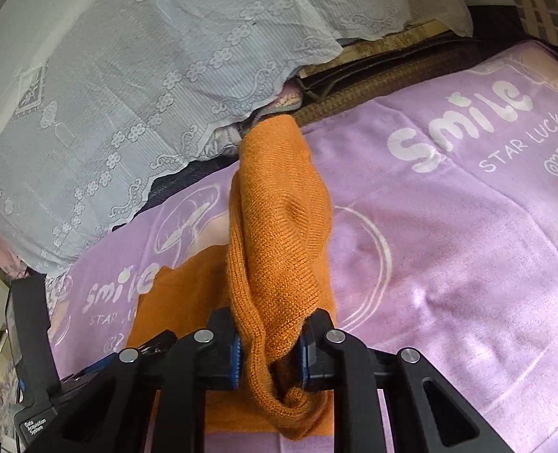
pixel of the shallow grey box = not found
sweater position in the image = (280, 235)
